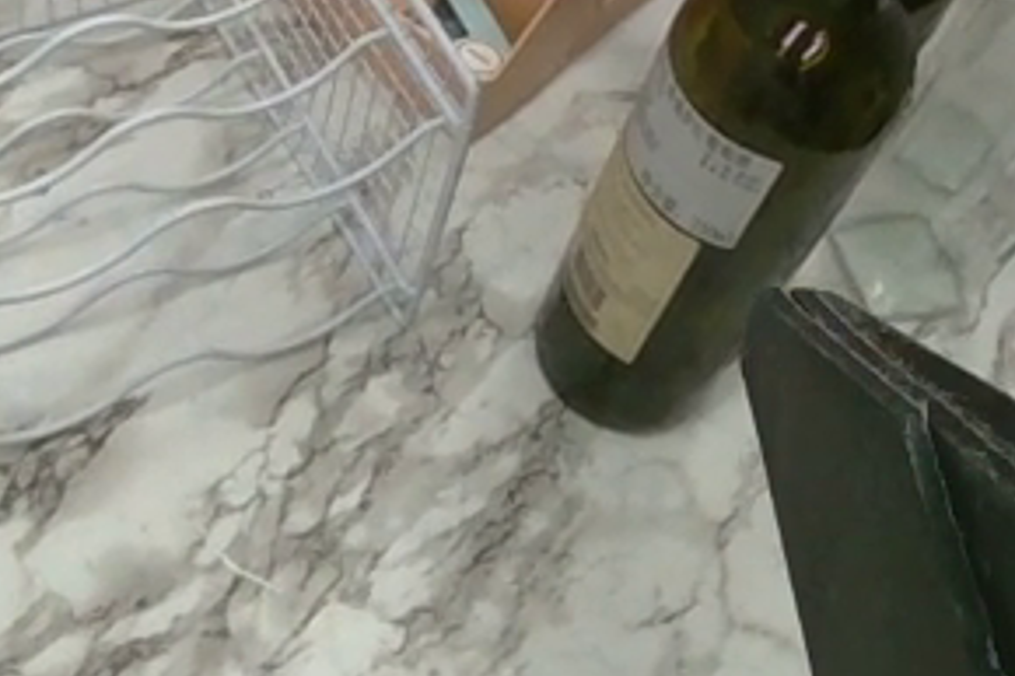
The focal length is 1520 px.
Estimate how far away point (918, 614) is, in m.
0.107
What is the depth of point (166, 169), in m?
0.623
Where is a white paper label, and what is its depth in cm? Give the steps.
Pixel: (701, 176)
Opposite edges: (637, 105), (751, 219)
Span in the image = √((751 - 637)² + (219 - 105)²) = 161 px
True span ≈ 4.9 cm
Distance = focal length × true span / span in the image = 1520 × 4.9 / 161 = 46.3 cm
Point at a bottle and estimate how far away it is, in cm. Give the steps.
Pixel: (785, 64)
Opposite edges: (647, 79), (848, 194)
Span in the image = √((848 - 647)² + (194 - 79)²) = 232 px
True span ≈ 7.0 cm
Distance = focal length × true span / span in the image = 1520 × 7.0 / 232 = 45.9 cm
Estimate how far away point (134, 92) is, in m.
0.644
